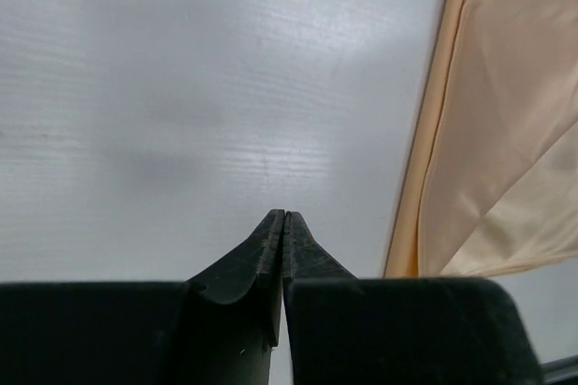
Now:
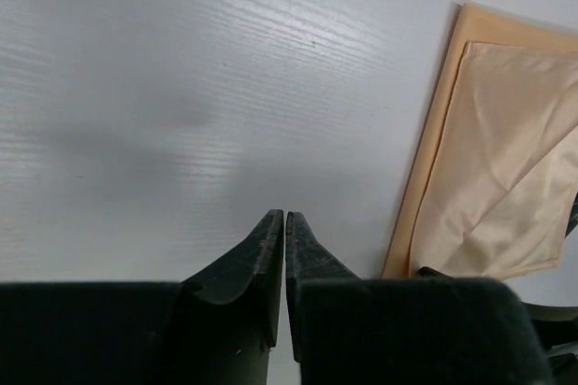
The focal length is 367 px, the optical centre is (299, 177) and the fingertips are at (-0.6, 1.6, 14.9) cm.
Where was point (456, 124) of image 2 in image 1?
[462, 86]
